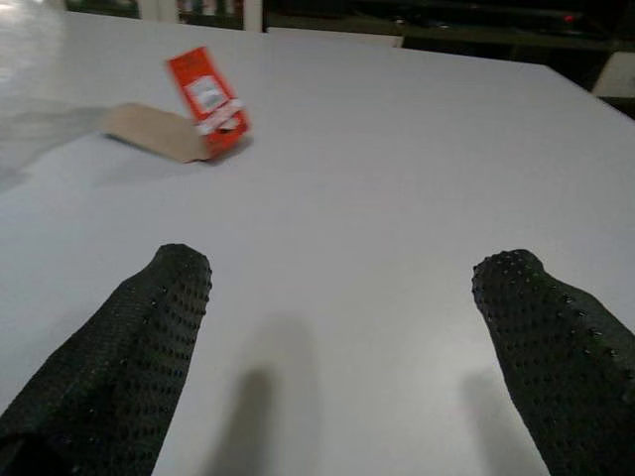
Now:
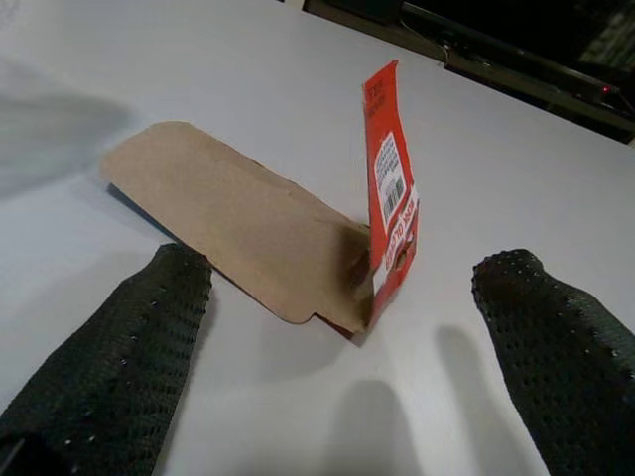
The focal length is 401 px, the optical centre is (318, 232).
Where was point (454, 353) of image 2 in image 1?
[261, 166]
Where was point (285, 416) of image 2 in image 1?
[166, 185]
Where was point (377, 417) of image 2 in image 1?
[209, 184]
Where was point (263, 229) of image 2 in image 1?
[167, 136]
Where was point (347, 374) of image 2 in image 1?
[199, 174]
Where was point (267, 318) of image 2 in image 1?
[164, 163]
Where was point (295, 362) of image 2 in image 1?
[174, 173]
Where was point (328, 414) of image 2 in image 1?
[186, 184]
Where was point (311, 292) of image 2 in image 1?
[187, 153]
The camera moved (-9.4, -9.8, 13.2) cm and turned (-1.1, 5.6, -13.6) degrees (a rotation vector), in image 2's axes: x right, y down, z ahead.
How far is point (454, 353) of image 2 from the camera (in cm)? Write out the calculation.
Same point in image 1: (261, 166)
Lens distortion: small
Without the rotation = (261, 166) rotated by (1.1, -5.6, 13.6) degrees = (239, 140)
Disparity in x = 239 - 454 = -215 px
Pixels from centre = 239 - 318 = -79 px
Depth = (focal length * move right - pixels from centre * move ahead) / disparity = (401 * (-9.4) - (-79) * 13.2) / (-215) = (-3769.4 - (-1042.8)) / (-215) = -2726.6 / (-215) = 12.7 cm
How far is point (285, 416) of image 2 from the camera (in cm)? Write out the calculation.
Same point in image 1: (166, 185)
Lens distortion: small
Without the rotation = (166, 185) rotated by (1.1, -5.6, 13.6) degrees = (136, 134)
Disparity in y = 134 - 416 = -282 px
Pixels from centre = 134 - 232 = -98 px
Depth = (focal length * move down - pixels from centre * move ahead) / disparity = (401 * (-9.8) - (-98) * 13.2) / (-282) = (-3929.8 - (-1293.6)) / (-282) = -2636.2 / (-282) = 9.3 cm
